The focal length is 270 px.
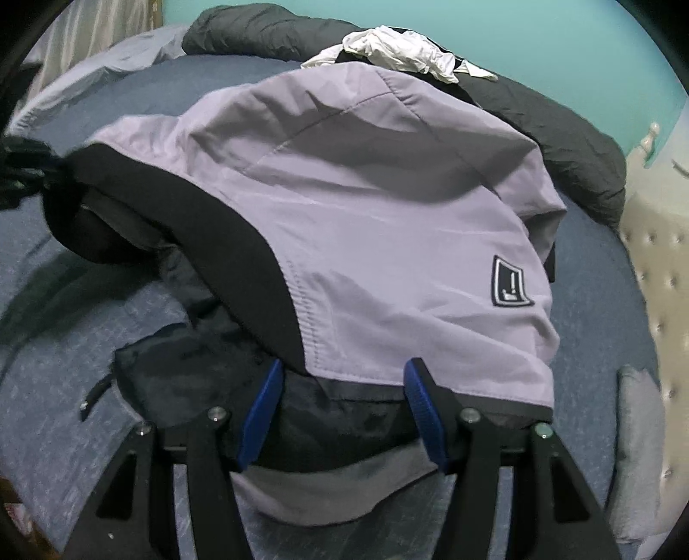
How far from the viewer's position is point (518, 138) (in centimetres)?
13.1

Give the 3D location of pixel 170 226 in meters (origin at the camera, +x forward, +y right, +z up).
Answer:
(0.131, -0.105, 0.042)

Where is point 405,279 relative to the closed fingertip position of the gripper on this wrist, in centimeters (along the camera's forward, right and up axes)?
(1.0, 3.2, 4.5)

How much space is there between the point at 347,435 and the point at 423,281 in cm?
9.0

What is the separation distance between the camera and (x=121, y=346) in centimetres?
16.4

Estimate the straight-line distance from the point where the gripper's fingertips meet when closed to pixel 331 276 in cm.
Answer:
4.6

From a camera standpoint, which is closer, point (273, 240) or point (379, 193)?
point (273, 240)

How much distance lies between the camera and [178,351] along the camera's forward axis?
0.139m

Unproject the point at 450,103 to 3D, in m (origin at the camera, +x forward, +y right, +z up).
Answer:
(0.130, 0.071, 0.128)

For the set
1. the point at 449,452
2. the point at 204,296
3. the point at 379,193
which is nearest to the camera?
the point at 449,452

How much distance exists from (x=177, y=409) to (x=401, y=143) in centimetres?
21.3

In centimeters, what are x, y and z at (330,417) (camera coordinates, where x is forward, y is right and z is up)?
(11.4, -0.6, -5.7)

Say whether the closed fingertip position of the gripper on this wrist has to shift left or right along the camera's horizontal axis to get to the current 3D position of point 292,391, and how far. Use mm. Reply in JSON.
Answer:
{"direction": "left", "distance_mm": 25}

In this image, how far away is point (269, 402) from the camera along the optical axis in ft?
0.308

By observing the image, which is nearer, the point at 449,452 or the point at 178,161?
the point at 449,452

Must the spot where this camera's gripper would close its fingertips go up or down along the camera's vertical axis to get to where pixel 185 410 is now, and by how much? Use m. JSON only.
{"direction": "down", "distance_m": 0.029}

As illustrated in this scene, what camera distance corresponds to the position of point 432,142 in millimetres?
146

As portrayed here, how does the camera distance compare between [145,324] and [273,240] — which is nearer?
[273,240]

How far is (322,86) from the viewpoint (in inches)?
5.12

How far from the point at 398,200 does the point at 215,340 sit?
0.150 metres

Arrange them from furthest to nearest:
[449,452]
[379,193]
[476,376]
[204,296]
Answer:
1. [379,193]
2. [204,296]
3. [476,376]
4. [449,452]

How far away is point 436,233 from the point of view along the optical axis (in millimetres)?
163

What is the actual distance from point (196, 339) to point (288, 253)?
7.9cm

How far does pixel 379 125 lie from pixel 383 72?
0.139ft

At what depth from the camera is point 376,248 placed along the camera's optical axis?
0.150 meters

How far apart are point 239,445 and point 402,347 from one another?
0.279 feet

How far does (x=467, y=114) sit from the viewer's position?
0.130m
